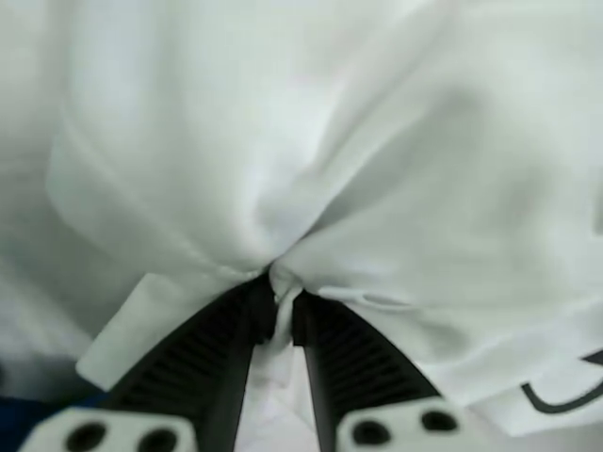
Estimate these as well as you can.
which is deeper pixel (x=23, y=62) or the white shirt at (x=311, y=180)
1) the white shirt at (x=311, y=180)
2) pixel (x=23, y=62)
1
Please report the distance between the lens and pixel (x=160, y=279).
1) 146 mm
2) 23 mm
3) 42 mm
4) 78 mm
1
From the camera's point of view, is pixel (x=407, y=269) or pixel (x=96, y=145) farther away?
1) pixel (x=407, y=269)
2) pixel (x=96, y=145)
1
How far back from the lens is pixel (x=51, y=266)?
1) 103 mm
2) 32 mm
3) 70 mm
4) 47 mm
1
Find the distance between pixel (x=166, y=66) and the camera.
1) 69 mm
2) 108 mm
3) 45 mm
2
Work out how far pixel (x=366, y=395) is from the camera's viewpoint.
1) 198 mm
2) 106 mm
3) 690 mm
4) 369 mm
2
